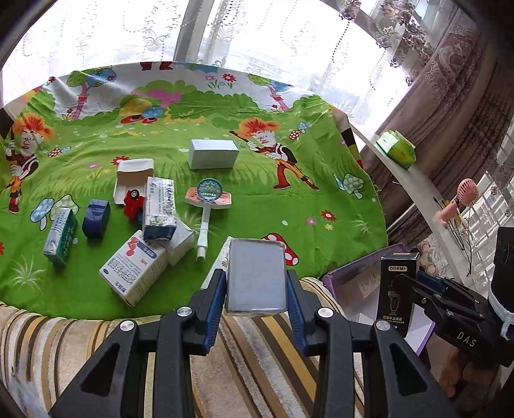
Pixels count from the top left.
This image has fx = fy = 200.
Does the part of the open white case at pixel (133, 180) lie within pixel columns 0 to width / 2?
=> Yes.
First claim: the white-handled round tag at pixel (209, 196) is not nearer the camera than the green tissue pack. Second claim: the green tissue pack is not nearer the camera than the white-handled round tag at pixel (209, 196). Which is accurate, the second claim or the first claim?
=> The second claim.
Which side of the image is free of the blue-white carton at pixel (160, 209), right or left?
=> Right.
